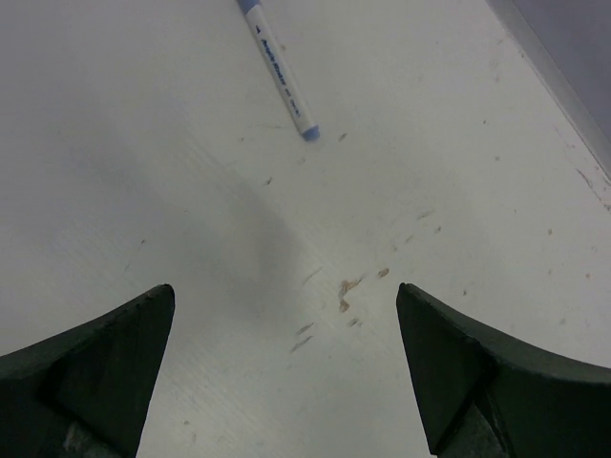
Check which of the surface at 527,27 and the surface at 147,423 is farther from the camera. The farther one is the surface at 527,27.
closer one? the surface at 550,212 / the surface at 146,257 The surface at 146,257 sits closer.
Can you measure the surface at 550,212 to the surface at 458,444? Roughly 0.274 m.
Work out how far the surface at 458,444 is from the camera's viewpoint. 0.093 m, roughly.
